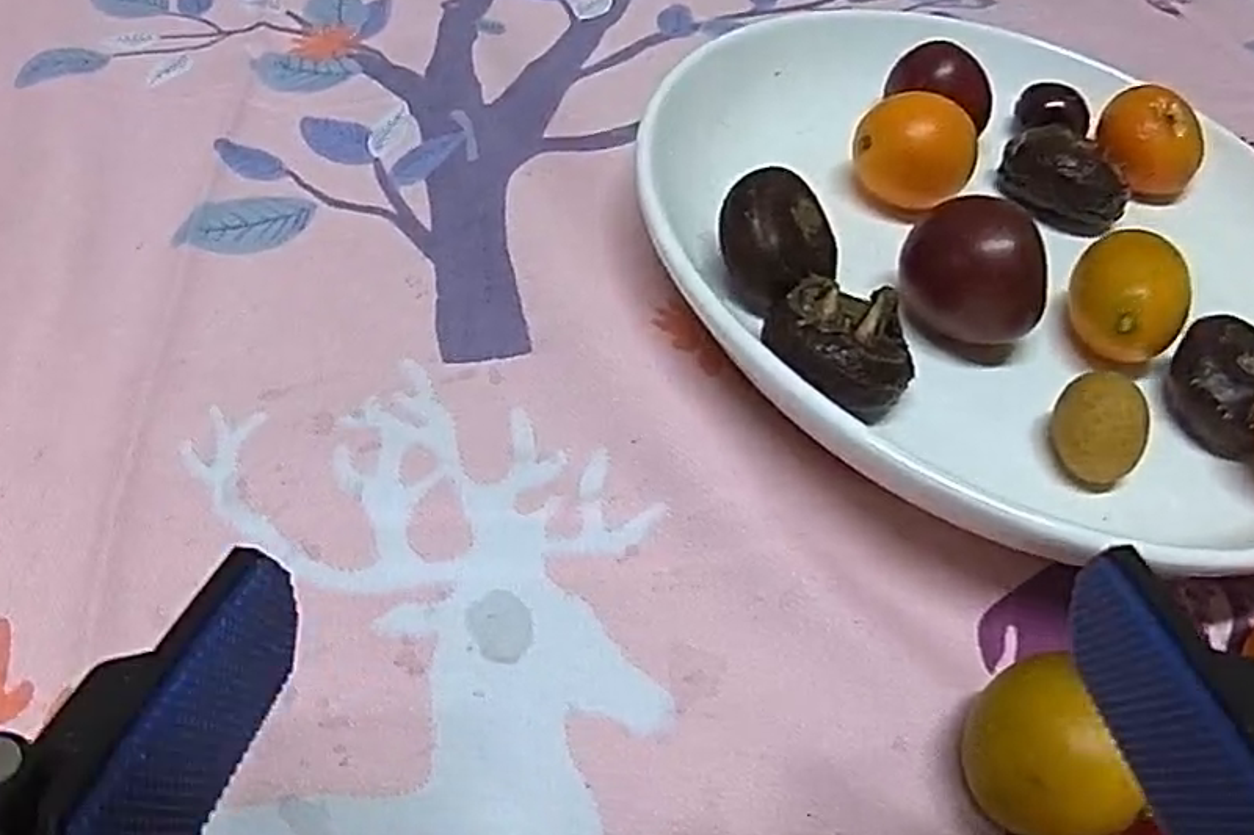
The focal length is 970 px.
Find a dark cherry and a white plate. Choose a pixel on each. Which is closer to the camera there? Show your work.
Dark cherry: at (977, 276), depth: about 24.1 cm
White plate: at (786, 93), depth: about 33.3 cm
Depths: 24.1 < 33.3
Closer to the camera: dark cherry
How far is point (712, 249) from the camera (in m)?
0.259
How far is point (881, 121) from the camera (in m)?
0.290
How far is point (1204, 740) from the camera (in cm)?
7.5
